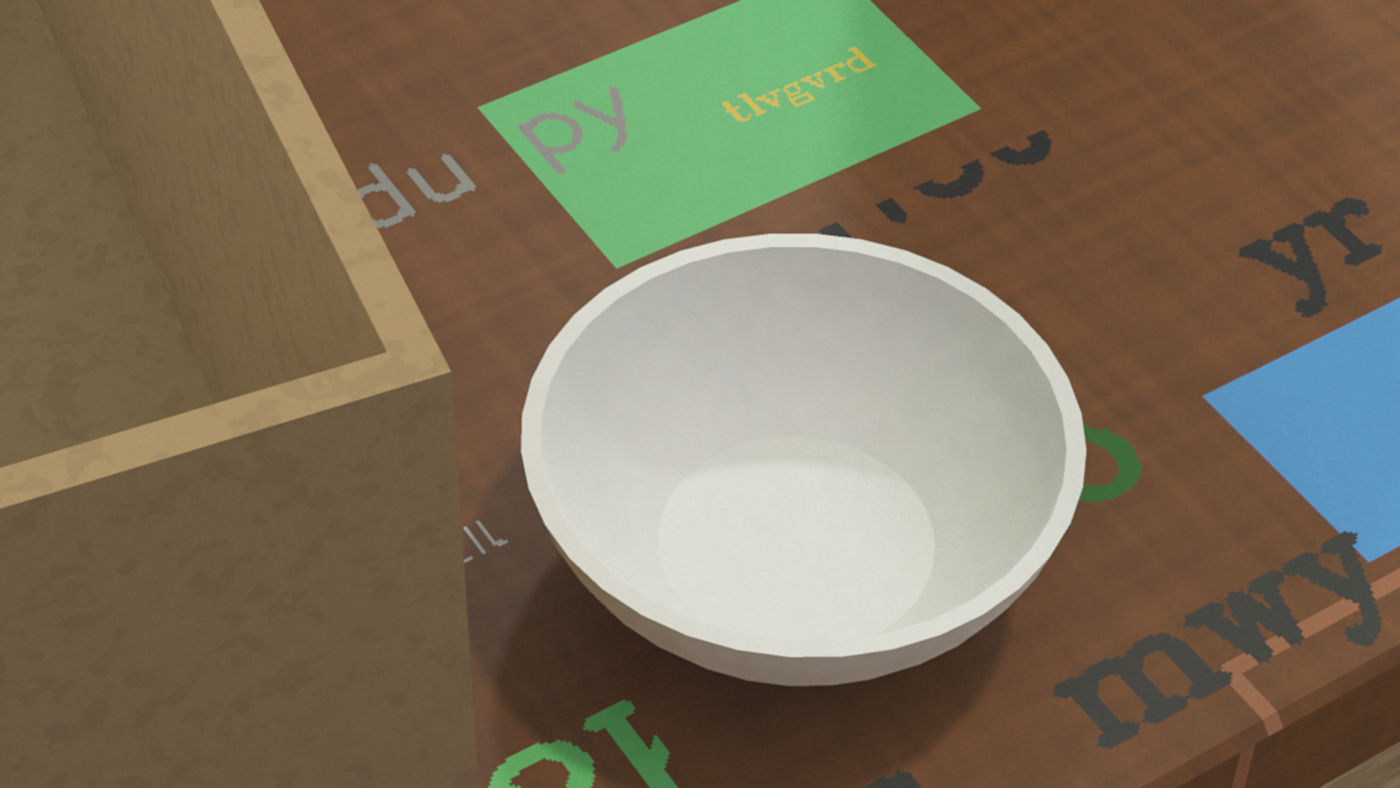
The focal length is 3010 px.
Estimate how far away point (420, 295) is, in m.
0.523
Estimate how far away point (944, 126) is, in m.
0.555
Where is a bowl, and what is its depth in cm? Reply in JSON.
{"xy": [802, 456], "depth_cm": 49.4}
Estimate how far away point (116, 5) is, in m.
0.473
